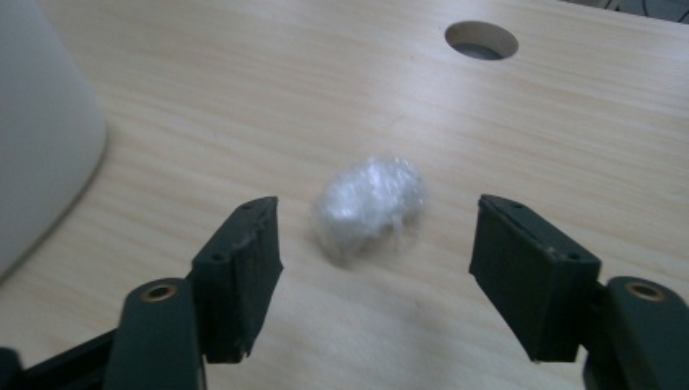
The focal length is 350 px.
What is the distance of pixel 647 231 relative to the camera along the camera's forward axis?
0.507 feet

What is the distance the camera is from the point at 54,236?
0.145m

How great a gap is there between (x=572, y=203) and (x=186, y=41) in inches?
9.53

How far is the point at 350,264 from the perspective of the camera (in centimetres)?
14.2

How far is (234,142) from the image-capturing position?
0.178m

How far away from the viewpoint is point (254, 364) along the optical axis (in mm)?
120

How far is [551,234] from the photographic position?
76mm

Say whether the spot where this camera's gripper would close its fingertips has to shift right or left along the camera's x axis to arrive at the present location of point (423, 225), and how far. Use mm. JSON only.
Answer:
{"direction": "right", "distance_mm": 26}

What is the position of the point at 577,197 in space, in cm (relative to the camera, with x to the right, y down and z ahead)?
(10.9, 0.1, 16.4)

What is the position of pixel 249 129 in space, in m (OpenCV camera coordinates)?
(-0.049, -0.034, 0.184)

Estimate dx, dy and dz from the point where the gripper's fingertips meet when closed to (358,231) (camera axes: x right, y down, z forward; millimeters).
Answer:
(-3, 9, 33)

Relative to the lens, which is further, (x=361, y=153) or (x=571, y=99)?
(x=571, y=99)

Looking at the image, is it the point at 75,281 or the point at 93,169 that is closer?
the point at 75,281

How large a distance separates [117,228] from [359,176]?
105 millimetres

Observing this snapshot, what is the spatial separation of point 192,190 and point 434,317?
0.117 metres

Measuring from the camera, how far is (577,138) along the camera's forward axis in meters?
0.187

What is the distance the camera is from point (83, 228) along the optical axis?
5.83 inches

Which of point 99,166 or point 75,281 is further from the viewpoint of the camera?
point 99,166

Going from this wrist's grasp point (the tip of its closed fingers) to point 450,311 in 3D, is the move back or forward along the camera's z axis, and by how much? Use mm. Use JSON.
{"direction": "forward", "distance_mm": 20}

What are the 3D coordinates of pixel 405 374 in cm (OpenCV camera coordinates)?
(2.1, 6.1, 11.9)

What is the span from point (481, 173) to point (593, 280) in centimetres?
11.0

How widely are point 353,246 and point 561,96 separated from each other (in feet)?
0.521

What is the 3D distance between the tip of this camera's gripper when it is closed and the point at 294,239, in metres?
0.047

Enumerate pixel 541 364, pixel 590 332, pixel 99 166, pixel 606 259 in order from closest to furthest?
1. pixel 590 332
2. pixel 541 364
3. pixel 606 259
4. pixel 99 166

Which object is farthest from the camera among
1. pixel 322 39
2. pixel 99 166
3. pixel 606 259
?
pixel 322 39

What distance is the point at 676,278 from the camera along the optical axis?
0.142 m

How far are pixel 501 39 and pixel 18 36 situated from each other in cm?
26.5
